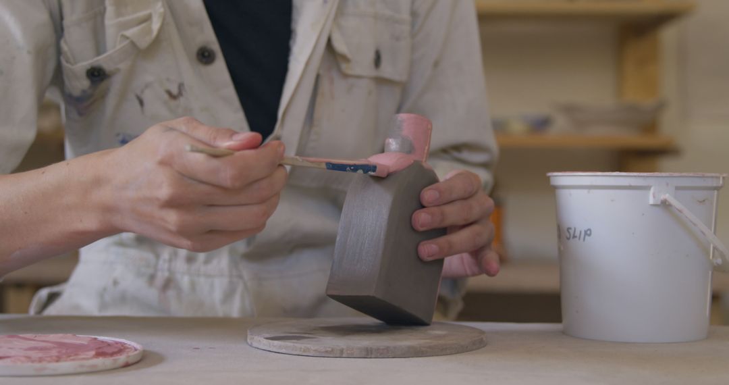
If I'm looking through this camera, how far away is the wooden shelf at (588, 143) (centimeters)? -> 191.8 centimeters
If I'm looking through this camera, how far away is the paintbrush (centimeters)? -> 83.1 centimeters
If I'm looking through this camera, how far away is the ceramic dish on shelf at (610, 117) (centimeters)? -> 193.5 centimeters
If I'm looking through this camera, how far away is the spot at pixel (711, 148) (centimeters)? -> 207.4 centimeters
If I'm looking through this camera, how far away is the spot at pixel (233, 76) (centimeters)? -> 112.1 centimeters
If I'm looking through this camera, how far away is the spot at pixel (648, 270) (centimeters)? -> 90.1 centimeters
depth from camera for the spot at pixel (289, 7)
Answer in centimeters. -> 114.9 centimeters
What's the spatial distance between the ceramic dish on shelf at (610, 117) and the wooden shelf at (588, 143) (centimeters)? -> 5.9 centimeters
